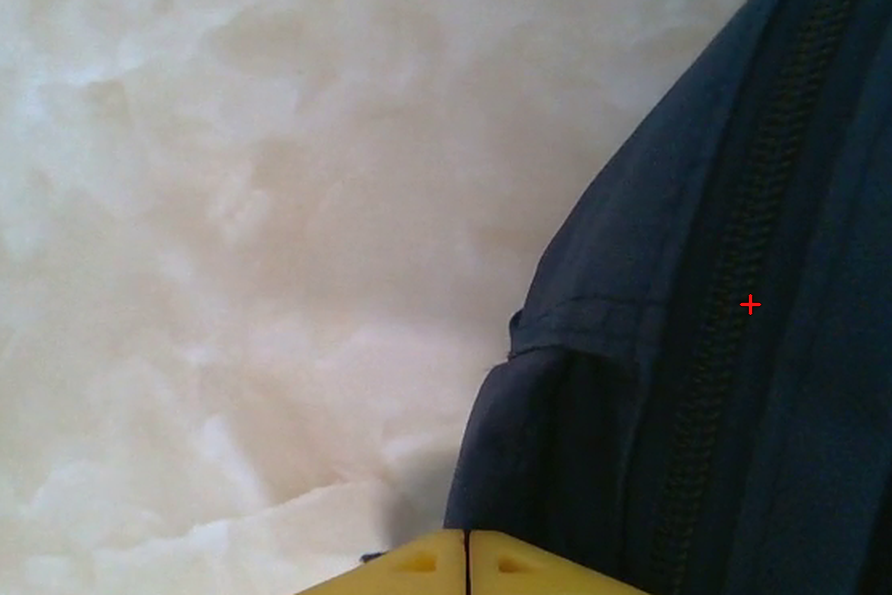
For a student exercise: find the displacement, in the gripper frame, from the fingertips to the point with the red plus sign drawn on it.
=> 1.4 inches to the right, 1.6 inches up, 0.2 inches forward.
